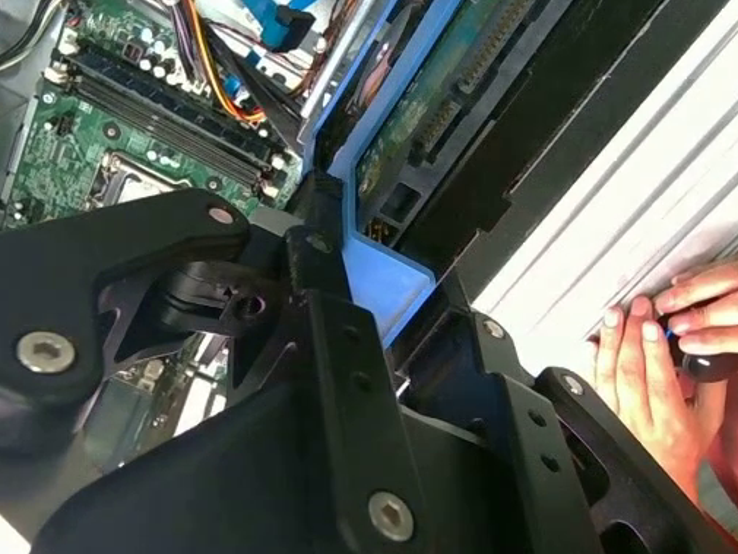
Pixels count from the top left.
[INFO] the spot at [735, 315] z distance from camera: 40.7 cm
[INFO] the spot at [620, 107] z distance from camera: 21.6 cm
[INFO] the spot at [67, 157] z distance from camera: 38.5 cm
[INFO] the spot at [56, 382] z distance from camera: 6.4 cm
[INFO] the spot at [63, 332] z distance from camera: 7.0 cm
